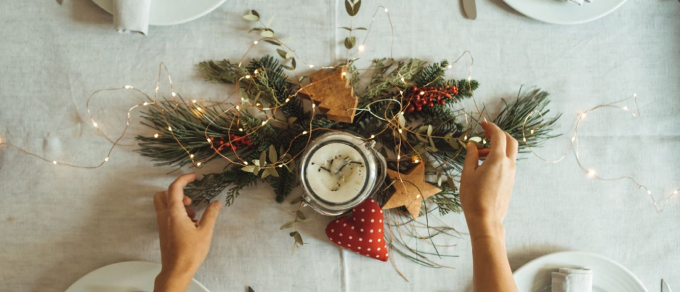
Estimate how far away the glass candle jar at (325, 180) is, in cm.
68.0
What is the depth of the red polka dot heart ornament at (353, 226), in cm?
76.9
